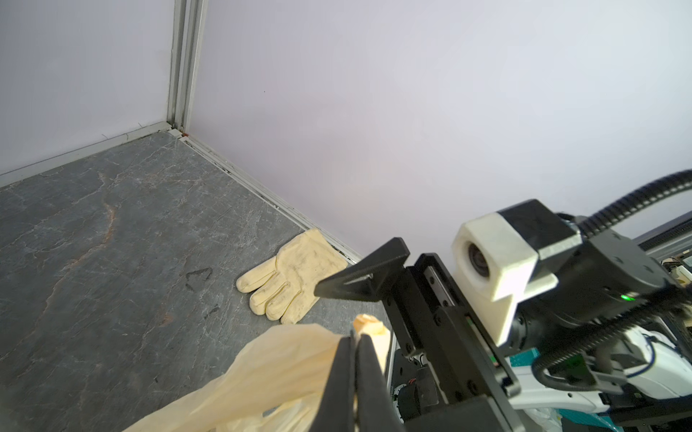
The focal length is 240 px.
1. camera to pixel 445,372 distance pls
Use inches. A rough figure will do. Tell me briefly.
In this image, the depth of pixel 445,372 is roughly 7 inches.
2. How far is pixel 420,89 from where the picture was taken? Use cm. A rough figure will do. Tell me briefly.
In camera coordinates, pixel 420,89 has a depth of 48 centimeters.
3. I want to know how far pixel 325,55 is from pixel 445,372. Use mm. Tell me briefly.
The Euclidean distance from pixel 325,55 to pixel 445,372 measures 522 millimeters.
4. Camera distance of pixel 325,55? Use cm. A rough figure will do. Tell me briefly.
Pixel 325,55 lies at roughly 49 centimeters from the camera.
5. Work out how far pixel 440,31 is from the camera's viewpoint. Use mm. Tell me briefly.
Measured from the camera, pixel 440,31 is 425 millimeters away.
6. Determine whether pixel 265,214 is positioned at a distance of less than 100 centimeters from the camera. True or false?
true
